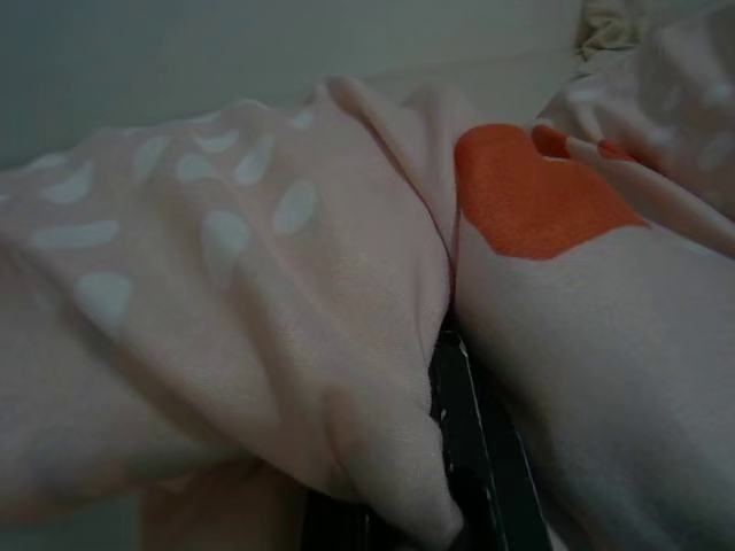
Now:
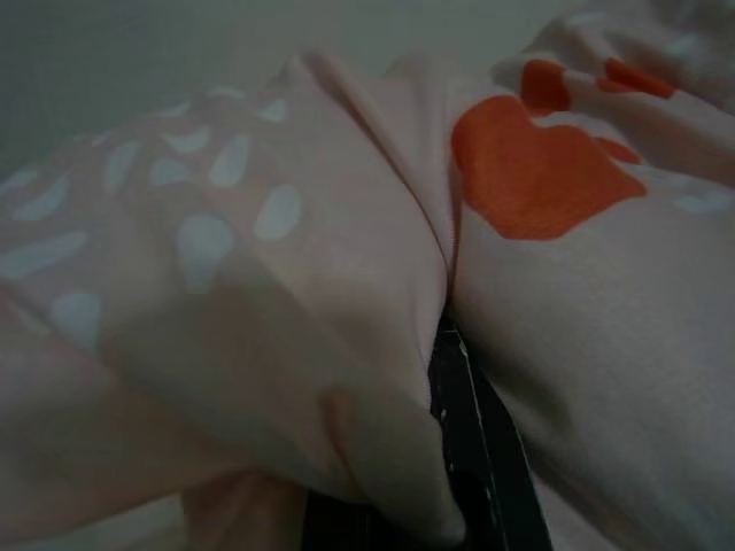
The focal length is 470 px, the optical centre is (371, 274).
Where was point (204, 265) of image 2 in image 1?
moved
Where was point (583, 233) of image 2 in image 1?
moved
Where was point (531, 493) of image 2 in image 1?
on the gripper
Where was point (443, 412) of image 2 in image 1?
on the gripper
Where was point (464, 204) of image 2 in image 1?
moved
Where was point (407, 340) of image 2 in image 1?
moved
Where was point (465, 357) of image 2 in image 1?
on the gripper
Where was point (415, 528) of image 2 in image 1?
on the gripper
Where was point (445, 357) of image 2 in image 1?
on the gripper
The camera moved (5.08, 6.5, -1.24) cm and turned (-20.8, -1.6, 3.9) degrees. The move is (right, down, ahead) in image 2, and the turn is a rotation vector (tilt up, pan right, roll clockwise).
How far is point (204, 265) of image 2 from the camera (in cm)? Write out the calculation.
In image 1: it moved, so can't triangulate
Estimated depth ≈ 7.9 cm
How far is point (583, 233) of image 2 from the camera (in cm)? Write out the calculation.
In image 1: it moved, so can't triangulate
Estimated depth ≈ 8.6 cm
